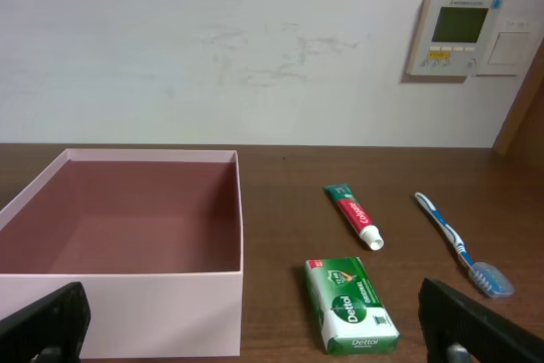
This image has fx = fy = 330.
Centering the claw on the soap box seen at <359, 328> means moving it 8.8 cm to the right and 13.8 cm down.
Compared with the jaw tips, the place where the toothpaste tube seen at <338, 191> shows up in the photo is higher.
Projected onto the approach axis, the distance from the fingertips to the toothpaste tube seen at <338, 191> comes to 34.5 cm.
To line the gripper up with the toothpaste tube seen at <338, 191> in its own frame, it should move 13.1 cm to the right and 13.5 cm down.
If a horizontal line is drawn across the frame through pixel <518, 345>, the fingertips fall above it.
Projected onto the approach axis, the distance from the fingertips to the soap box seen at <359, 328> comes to 11.1 cm.
